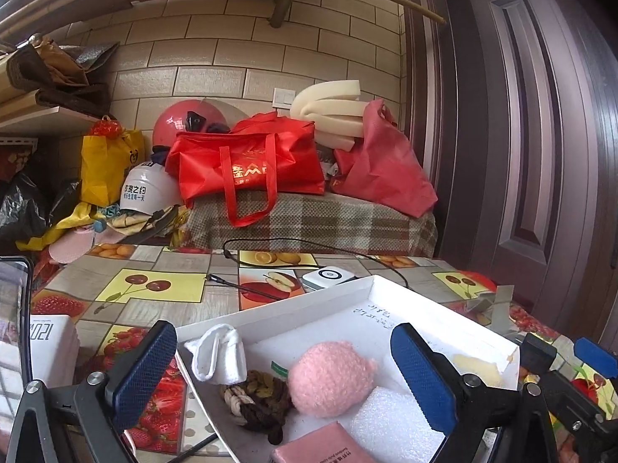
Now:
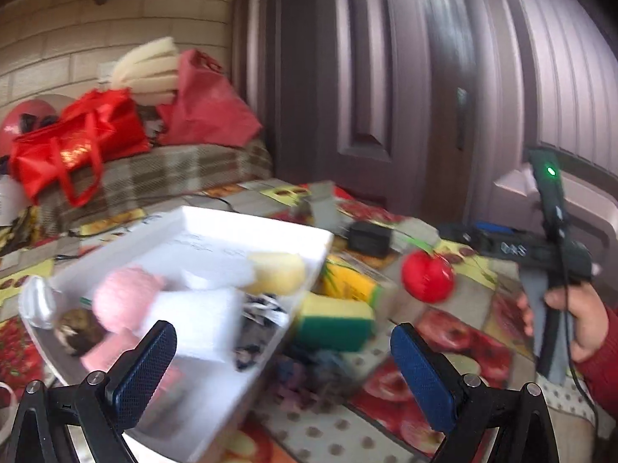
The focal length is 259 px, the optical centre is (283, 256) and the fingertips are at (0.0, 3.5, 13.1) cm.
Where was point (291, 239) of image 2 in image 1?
[478, 343]
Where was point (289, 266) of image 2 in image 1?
[487, 377]
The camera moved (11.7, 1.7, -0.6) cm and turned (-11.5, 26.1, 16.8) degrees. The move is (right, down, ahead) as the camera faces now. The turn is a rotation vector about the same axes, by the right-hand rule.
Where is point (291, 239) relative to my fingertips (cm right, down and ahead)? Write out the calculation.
In image 1: (478, 343)
Lens distortion: too large to triangulate
Depth ≈ 35.3 cm
Right of the camera = (x - centre x) · depth / focal length = (291 - 283) · 35.3 / 259 = 1.1 cm
Down from the camera = (y - centre y) · depth / focal length = (239 - 256) · 35.3 / 259 = -2.3 cm
Offset = (right, down, depth) - fingertips = (1.1, -2.3, 35.3) - (0.0, 3.5, 13.1) = (1.1, -5.8, 22.2) cm
Is that point where the fingertips would close? no
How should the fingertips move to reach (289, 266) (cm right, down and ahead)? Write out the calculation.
In image 1: (487, 377)
Lens distortion: too large to triangulate
Depth ≈ 27.0 cm
Right of the camera = (x - centre x) · depth / focal length = (289 - 283) · 27.0 / 259 = 0.6 cm
Down from the camera = (y - centre y) · depth / focal length = (266 - 256) · 27.0 / 259 = 1.0 cm
Offset = (right, down, depth) - fingertips = (0.6, 1.0, 27.0) - (0.0, 3.5, 13.1) = (0.6, -2.5, 13.9) cm
Is that point where the fingertips would close? no
